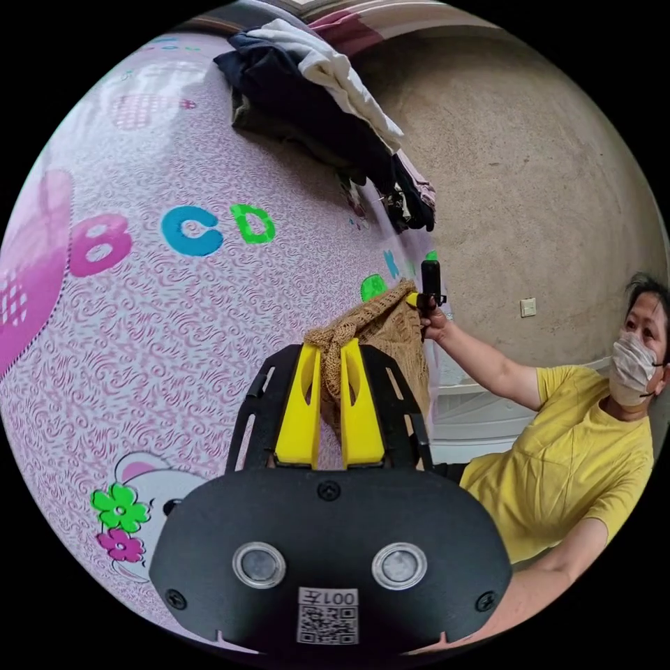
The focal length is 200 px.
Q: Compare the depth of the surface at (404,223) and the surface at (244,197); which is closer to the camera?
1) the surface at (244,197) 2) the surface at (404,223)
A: 1) the surface at (244,197)
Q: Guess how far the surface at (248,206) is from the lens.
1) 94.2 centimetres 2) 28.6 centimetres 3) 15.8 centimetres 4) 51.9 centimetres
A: 3) 15.8 centimetres
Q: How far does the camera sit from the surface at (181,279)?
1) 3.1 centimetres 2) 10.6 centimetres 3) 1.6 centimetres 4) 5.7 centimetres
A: 2) 10.6 centimetres
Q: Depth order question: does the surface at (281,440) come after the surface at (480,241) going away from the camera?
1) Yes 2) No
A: 2) No
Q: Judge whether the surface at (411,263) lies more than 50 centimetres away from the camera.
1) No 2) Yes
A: 2) Yes
